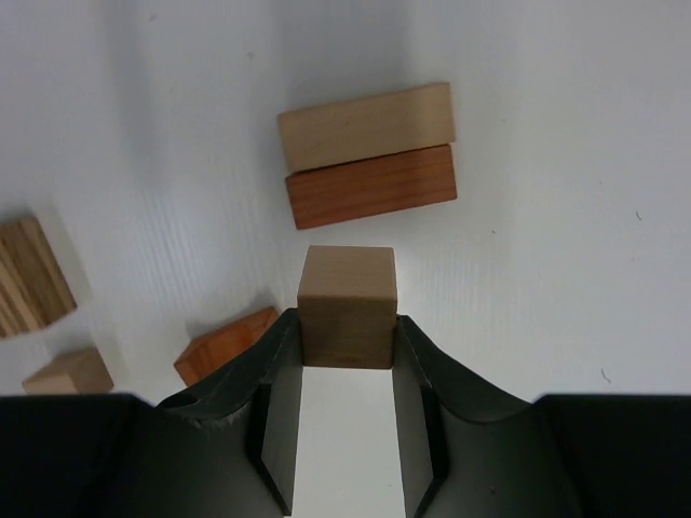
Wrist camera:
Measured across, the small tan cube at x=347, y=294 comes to 30 mm.
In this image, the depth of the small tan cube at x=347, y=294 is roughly 128 mm.
